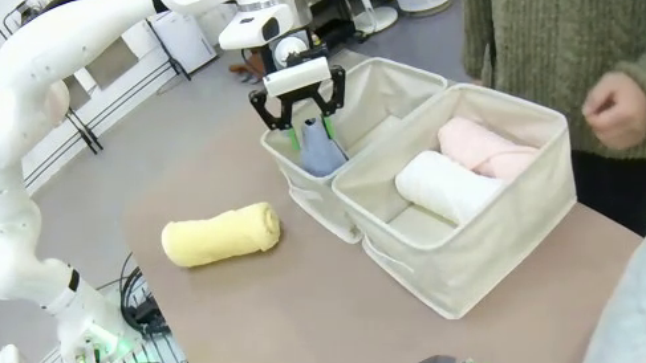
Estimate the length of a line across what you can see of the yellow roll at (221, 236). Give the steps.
Physical size ≈ 7.5 cm
Edge pixels: (217, 216), (226, 258)
Apparent size = √((226 - 217)² + (258 - 216)²) = 43 px
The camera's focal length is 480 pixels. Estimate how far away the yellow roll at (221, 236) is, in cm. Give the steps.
Depth = focal length · physical size / apparent size = 480 · 7.5 / 43 = 83.7 cm
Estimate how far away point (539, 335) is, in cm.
55.1
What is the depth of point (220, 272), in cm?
86.0
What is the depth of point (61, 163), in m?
4.025
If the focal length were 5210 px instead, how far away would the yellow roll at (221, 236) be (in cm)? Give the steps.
Depth = focal length · physical size / apparent size = 5210 · 7.5 / 43 = 908.7 cm
